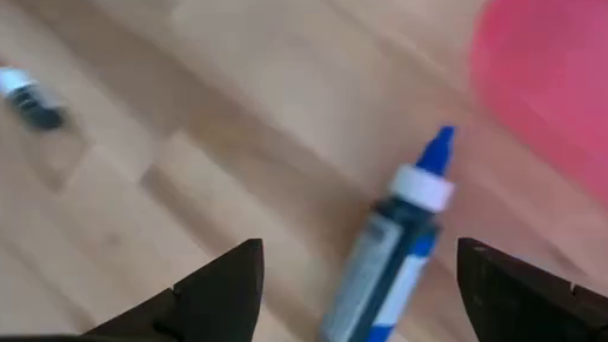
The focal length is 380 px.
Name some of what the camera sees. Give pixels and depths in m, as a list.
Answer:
- blue food coloring bottle [383,268]: 0.171 m

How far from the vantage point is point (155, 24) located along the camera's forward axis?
0.237 metres

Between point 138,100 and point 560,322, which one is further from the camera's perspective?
point 138,100

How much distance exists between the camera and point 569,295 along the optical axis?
6.6 cm

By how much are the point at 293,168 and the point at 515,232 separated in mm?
123

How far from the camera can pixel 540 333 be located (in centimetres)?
6.7

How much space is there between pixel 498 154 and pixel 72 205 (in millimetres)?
257

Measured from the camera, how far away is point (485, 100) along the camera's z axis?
191 mm

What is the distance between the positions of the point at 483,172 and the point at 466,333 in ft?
0.282

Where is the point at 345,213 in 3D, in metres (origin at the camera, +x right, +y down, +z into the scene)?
(0.023, 0.023, 0.208)

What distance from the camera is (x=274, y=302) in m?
0.218

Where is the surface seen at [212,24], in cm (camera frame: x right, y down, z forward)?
(-5.3, -8.5, 22.8)

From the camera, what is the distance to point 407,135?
0.658 feet

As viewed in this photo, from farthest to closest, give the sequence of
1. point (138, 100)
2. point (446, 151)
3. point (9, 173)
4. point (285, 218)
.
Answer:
point (9, 173)
point (138, 100)
point (285, 218)
point (446, 151)

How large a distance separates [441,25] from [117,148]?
7.97 inches

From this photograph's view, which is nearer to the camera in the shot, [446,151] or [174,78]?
[446,151]

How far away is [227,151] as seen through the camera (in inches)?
8.87

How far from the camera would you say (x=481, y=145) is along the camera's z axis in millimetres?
192
